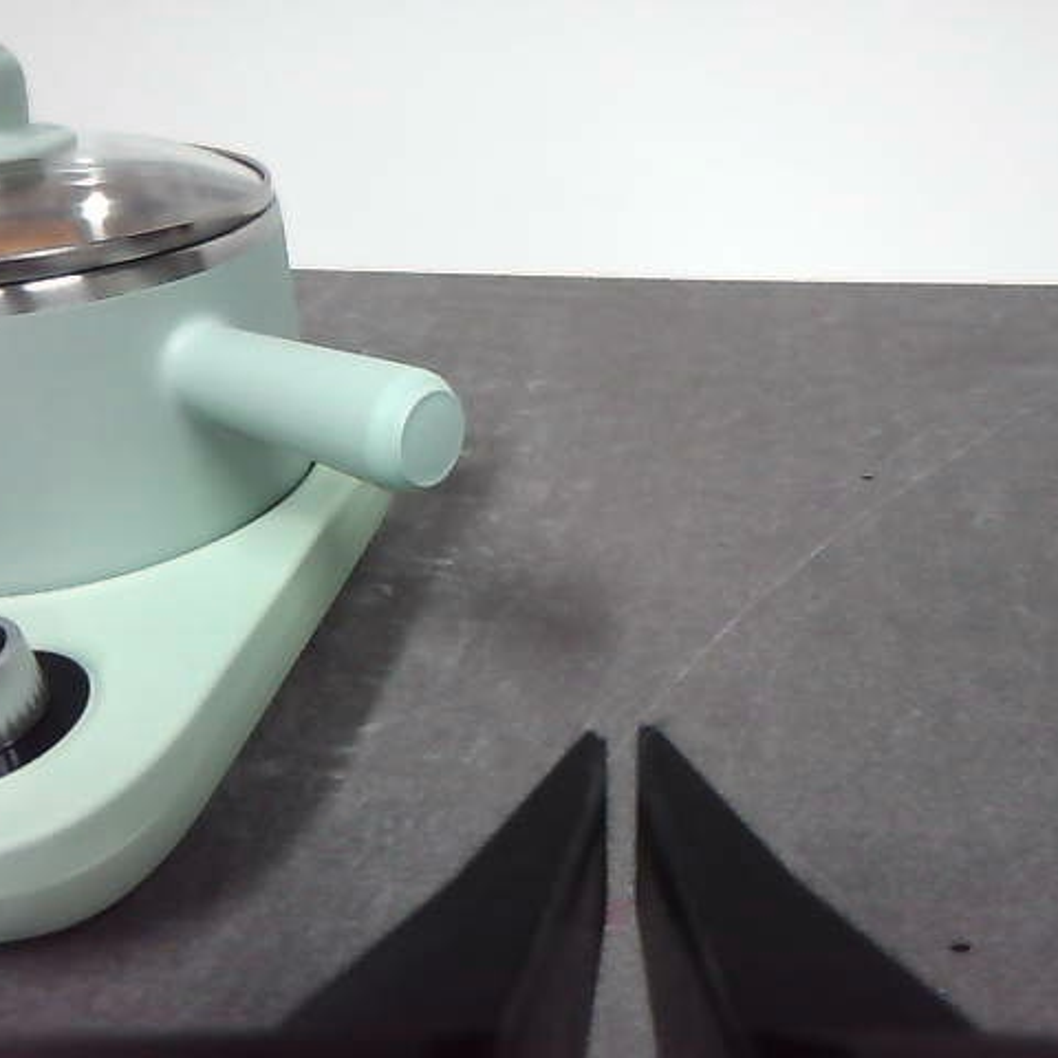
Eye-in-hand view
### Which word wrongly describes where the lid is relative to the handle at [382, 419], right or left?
Right

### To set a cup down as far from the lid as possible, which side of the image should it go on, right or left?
Right

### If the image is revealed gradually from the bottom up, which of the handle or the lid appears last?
The lid

